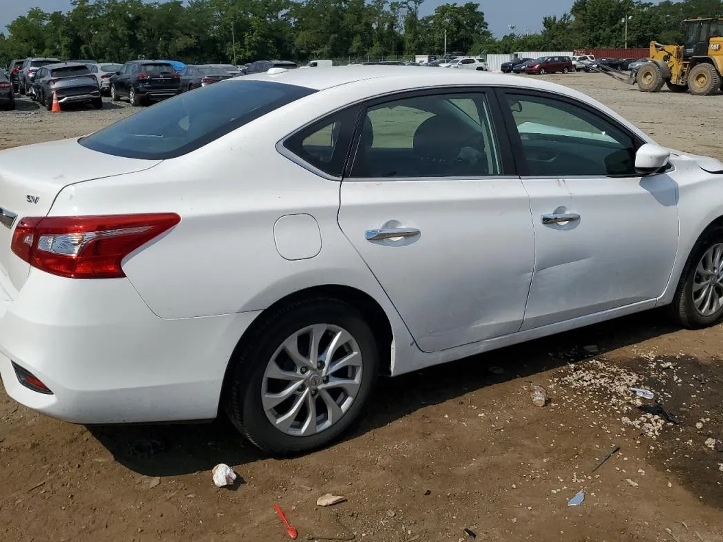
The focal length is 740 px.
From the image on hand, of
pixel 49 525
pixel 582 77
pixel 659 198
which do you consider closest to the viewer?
pixel 49 525

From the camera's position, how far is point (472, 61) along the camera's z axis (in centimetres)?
6306

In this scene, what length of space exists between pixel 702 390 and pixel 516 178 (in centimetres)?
164

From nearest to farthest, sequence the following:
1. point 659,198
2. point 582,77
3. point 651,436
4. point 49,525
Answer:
point 49,525 → point 651,436 → point 659,198 → point 582,77

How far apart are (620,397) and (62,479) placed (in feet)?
9.30

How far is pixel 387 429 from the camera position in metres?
3.64

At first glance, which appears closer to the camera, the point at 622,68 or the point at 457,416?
the point at 457,416

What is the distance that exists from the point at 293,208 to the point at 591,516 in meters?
1.75

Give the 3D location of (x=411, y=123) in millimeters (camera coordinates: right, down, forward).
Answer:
(258, -766, 3800)

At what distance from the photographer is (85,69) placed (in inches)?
1011

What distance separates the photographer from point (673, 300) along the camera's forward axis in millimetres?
4782

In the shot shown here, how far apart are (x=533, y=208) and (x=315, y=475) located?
172 centimetres

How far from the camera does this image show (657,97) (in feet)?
88.4

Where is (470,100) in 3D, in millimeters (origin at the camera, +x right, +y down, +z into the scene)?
(567, -889, 3819)

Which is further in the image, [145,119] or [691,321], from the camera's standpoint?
[691,321]

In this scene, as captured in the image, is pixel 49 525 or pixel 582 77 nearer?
pixel 49 525

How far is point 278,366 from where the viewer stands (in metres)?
3.18

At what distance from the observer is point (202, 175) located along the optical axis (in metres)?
2.95

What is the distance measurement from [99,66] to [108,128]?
32.8 m

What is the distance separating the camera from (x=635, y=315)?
17.4 feet

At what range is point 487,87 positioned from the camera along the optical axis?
3.86 metres

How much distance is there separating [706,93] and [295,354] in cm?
2888

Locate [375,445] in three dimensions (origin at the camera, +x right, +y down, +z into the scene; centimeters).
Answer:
(7, 83, 350)
